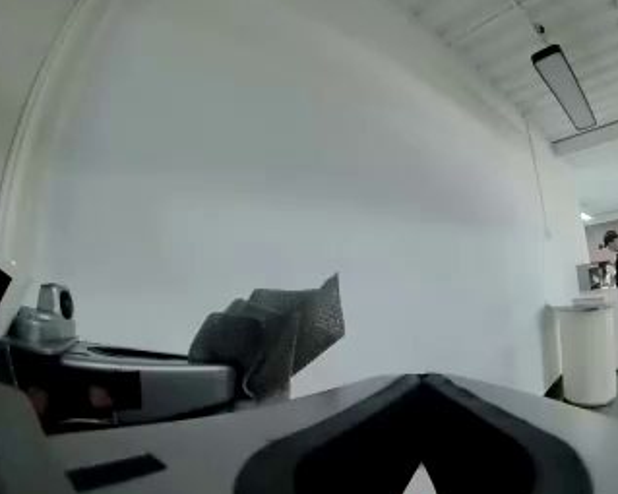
Depth-wise, the spot at pixel (200, 225) or the cloth @ (276, 330): which comes first?
A: the cloth @ (276, 330) B: the spot at pixel (200, 225)
A
Of the two, the spot at pixel (533, 8) and the spot at pixel (535, 326), which one is farther back?
A: the spot at pixel (533, 8) B: the spot at pixel (535, 326)
B
In this picture, how far from the camera is the spot at pixel (258, 45)?
A: 21.1 inches B: 7.1 inches C: 12.2 inches D: 36.5 inches
D
distance from the cloth @ (276, 330) to the spot at pixel (533, 8)?
A: 44.7 inches B: 86.1 inches
B
